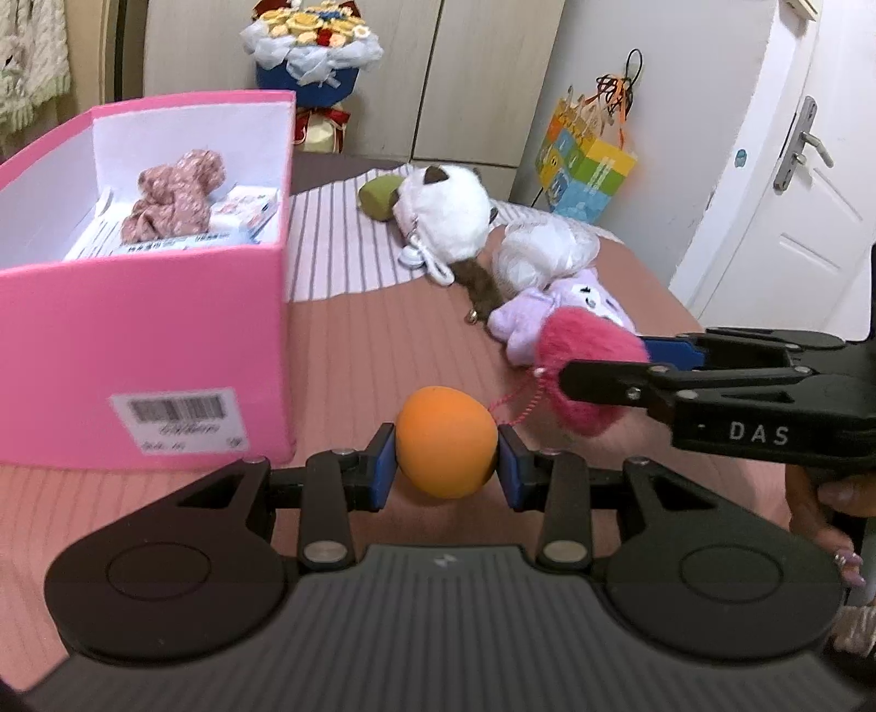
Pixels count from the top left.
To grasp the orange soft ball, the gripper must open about 0.034 meters.
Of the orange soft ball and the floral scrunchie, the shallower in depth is the orange soft ball.
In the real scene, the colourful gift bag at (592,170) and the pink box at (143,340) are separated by 0.810 meters, point to point.
